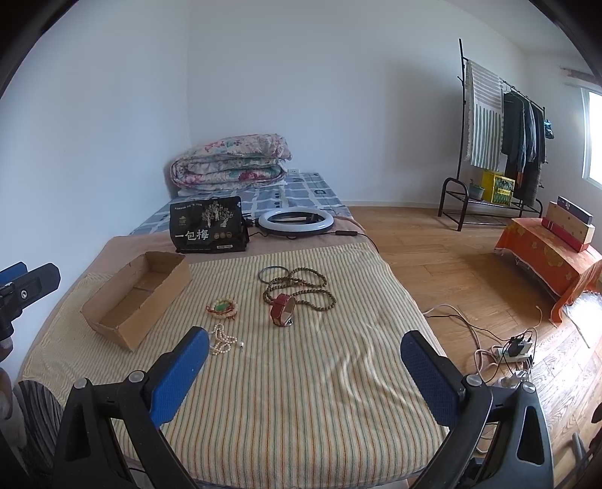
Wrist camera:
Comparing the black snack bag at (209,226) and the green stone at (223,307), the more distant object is the black snack bag.
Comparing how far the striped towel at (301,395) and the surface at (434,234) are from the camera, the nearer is the striped towel at (301,395).
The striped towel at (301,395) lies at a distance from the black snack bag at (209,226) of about 51.4 centimeters.
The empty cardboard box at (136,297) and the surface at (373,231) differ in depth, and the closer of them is the empty cardboard box at (136,297).
